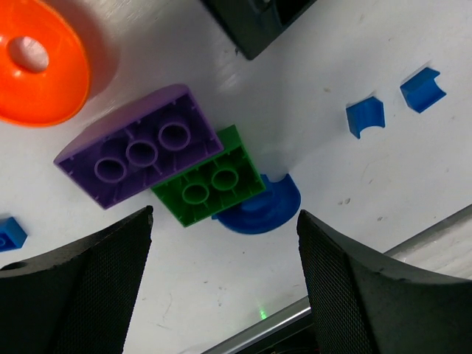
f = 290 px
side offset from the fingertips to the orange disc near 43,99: 68 mm to the left.
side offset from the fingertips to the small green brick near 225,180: 1 mm to the right.
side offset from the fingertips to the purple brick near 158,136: 26 mm to the left.
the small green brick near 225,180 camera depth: 143 mm.
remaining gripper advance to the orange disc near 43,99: 12 mm.
